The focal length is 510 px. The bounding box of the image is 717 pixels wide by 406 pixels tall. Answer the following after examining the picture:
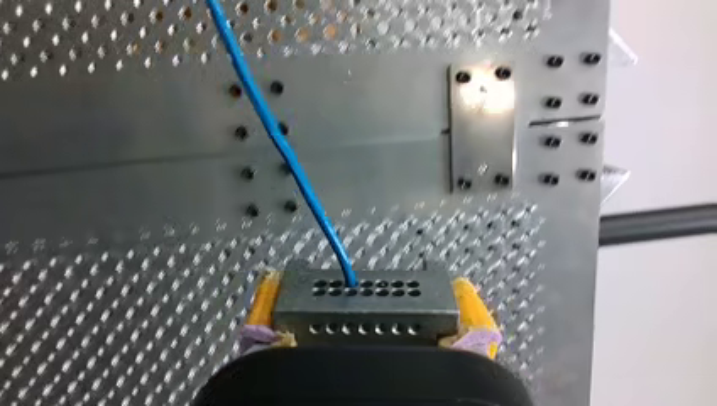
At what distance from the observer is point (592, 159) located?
412 millimetres

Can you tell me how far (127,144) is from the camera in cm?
38.0

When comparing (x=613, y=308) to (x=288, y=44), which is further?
(x=613, y=308)

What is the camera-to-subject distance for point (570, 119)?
40.2cm

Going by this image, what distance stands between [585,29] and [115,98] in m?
0.35

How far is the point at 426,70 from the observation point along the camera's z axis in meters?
0.38

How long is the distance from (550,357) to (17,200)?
458 mm

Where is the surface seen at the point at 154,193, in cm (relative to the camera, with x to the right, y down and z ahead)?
(-15.8, -1.8, 39.2)

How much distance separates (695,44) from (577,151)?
133mm

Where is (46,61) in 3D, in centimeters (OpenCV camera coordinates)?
(-22.2, -11.0, 36.0)

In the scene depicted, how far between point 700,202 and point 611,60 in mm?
167

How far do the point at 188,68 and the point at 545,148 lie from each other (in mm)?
279

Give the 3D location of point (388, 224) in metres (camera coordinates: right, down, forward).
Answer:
(0.022, 0.006, 0.415)

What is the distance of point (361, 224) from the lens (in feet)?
1.35

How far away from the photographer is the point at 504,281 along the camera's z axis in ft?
1.44

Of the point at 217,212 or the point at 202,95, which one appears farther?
the point at 217,212

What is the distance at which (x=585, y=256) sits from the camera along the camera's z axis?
436mm

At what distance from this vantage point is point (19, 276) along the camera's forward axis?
403 mm

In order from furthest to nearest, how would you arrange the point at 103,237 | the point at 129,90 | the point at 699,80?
the point at 699,80 > the point at 103,237 > the point at 129,90

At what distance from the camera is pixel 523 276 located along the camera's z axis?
0.44 m

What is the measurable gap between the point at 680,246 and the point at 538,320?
153 mm

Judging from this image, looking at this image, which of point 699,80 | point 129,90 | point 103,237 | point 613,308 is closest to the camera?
point 129,90

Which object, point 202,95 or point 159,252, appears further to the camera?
point 159,252
